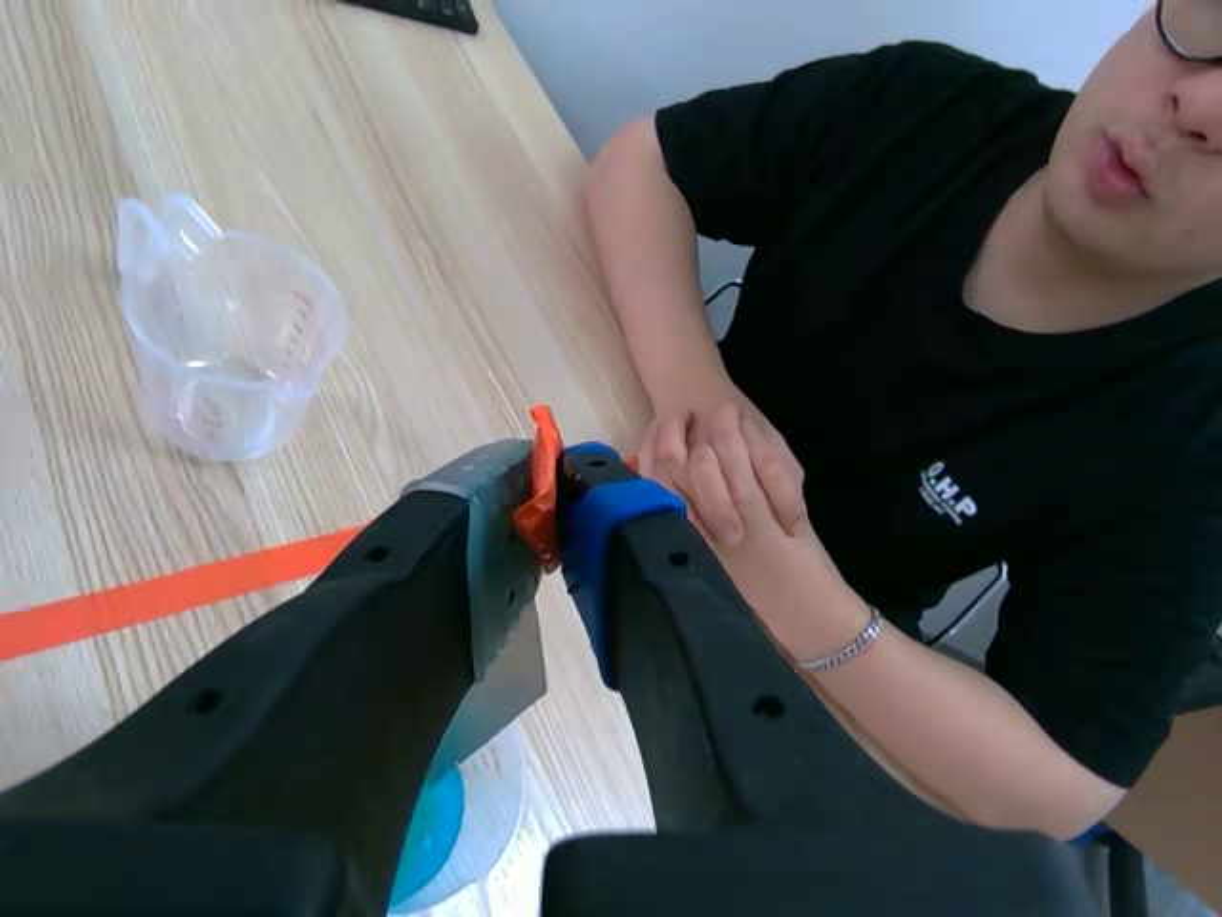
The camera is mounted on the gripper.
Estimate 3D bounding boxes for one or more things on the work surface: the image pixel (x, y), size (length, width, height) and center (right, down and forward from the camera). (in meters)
1. clear plastic measuring cup: [233, 335]; [0.126, 0.090, 0.086]; [-0.206, -0.056, 0.370] m

